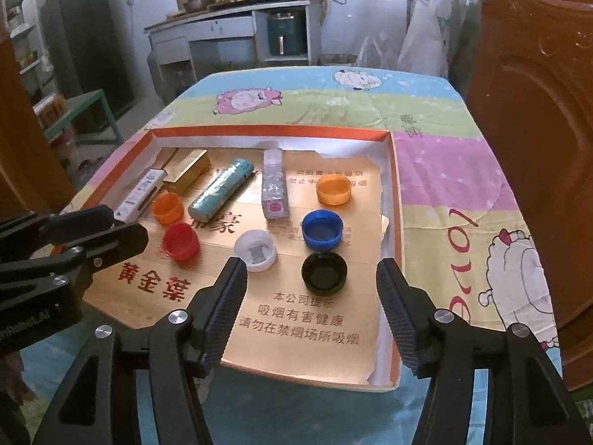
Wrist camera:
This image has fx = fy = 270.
[request] With col = int(2 * x / width), which index would the red cap at (180, 241) get, column 0 or column 1?
A. column 0
B. column 1
[reply] A.
[request] If the blue cap at (322, 227) tows the red cap at (180, 241) behind it, which way is the pair heading in the image, right or left?
A. right
B. left
[reply] A.
[request] The cartoon-print cloth at (469, 247) would fall on which page of a book spread, right or left, if the image is printed as-is?
A. right
B. left
[reply] A.
